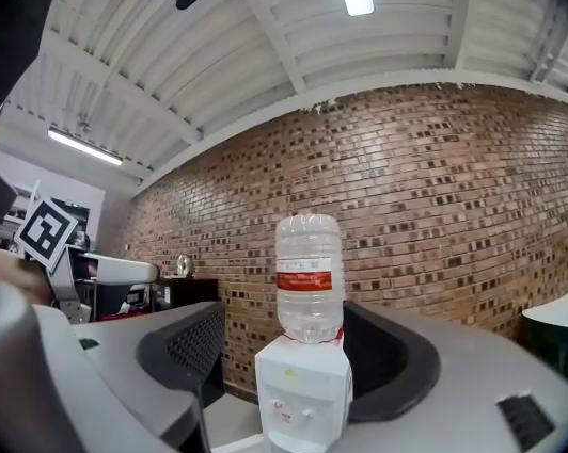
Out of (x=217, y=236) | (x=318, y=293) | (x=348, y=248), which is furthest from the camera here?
(x=217, y=236)

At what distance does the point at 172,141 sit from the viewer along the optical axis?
193.8 cm

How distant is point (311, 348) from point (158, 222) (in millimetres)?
2279

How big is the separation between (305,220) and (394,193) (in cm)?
70.0

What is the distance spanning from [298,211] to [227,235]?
61.9 cm

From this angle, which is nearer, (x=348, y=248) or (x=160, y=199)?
(x=348, y=248)

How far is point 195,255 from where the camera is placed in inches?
55.34

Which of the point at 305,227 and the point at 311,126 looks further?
the point at 311,126

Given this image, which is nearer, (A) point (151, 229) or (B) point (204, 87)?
(B) point (204, 87)

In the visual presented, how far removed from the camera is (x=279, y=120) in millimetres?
1317

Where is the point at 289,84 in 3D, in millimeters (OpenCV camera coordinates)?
(63, -1495, 1359)

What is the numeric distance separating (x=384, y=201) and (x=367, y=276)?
0.450m

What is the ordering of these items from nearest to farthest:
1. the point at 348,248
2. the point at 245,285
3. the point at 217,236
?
the point at 348,248, the point at 245,285, the point at 217,236

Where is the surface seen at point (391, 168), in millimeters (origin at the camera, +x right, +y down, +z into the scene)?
(680, -361, 876)

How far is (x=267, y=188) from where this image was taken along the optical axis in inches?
47.72

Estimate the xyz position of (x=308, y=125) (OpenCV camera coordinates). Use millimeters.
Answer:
(198, -832, 1179)

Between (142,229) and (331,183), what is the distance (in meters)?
2.734

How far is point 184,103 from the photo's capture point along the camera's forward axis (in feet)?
4.624

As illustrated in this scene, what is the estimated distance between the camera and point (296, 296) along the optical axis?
0.472 meters

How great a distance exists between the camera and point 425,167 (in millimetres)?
784

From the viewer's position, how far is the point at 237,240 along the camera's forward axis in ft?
4.049

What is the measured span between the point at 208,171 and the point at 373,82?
5.919 ft

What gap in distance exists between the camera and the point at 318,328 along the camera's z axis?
1.454 feet
